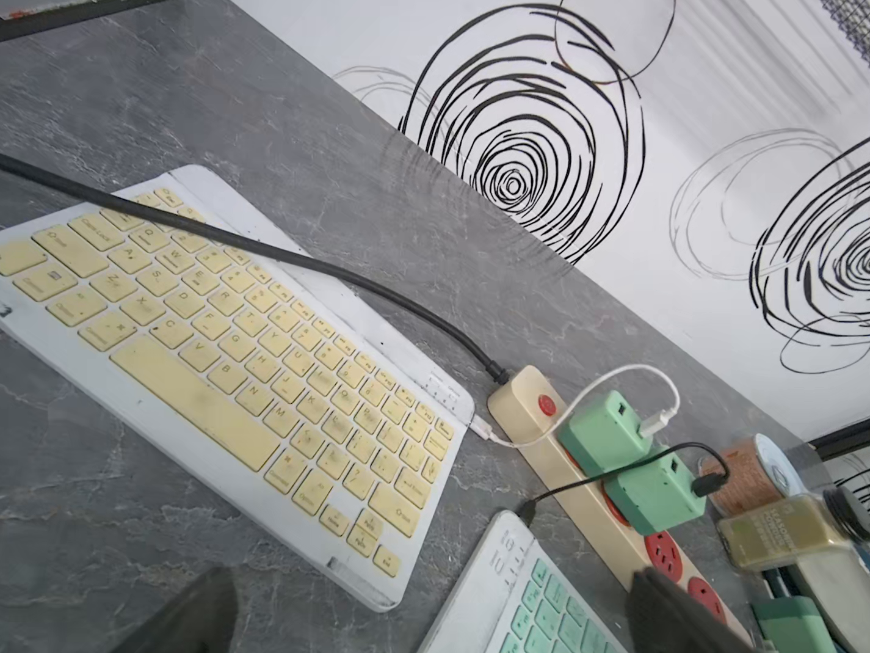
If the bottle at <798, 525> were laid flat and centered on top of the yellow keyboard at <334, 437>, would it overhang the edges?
no
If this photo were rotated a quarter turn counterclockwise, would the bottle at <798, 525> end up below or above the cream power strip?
above
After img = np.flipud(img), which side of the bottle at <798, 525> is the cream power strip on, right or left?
left
